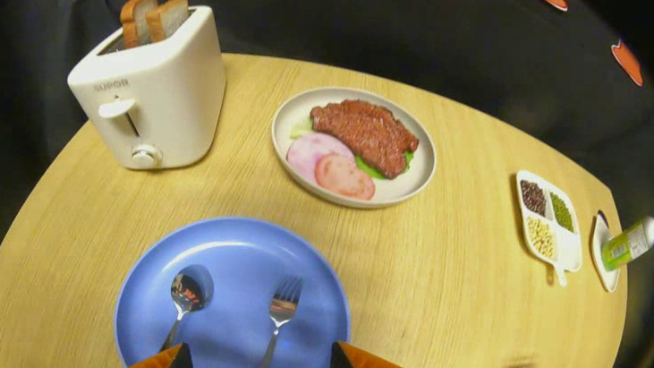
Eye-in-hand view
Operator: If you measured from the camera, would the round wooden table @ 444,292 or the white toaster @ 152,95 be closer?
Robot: The white toaster, I think.
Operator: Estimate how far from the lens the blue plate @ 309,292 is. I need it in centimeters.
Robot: Looks like 24.2 centimeters.
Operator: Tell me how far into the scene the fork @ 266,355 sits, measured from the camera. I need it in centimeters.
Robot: It's 19.8 centimeters away.
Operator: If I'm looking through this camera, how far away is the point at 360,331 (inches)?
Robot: 9.3 inches, roughly.
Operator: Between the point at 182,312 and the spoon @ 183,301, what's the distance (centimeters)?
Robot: Straight line: 1.2 centimeters.
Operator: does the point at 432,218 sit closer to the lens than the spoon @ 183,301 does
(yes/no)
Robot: no
